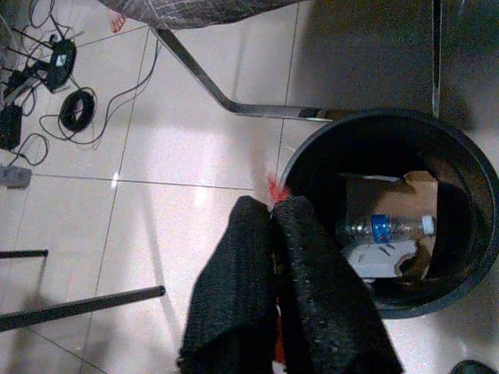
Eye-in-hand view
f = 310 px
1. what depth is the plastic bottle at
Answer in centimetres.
53.2
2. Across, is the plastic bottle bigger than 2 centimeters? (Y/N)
Y
